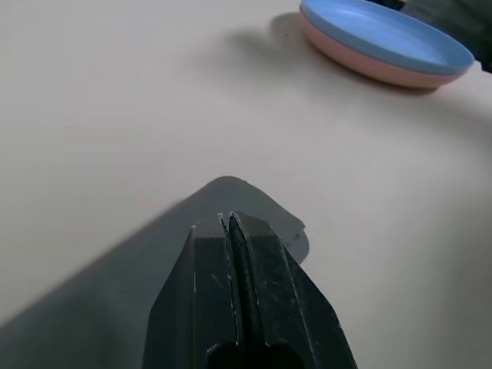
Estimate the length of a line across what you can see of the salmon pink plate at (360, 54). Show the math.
Actual size: about 14.1 cm
Opposite edges: (304, 35), (446, 84)
Size in pixels = sqrt((446 - 304)^2 + (84 - 35)^2) = 150 px
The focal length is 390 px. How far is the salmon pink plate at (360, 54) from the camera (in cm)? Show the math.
Depth = focal length * actual size / size in pixels = 390 * 14.1 / 150 = 36.7 cm
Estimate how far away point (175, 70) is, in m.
0.315
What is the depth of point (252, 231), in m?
0.077
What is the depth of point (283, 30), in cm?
43.4
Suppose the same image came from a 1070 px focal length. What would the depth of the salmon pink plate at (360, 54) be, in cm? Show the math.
Depth = focal length * actual size / size in pixels = 1070 * 14.1 / 150 = 100.6 cm
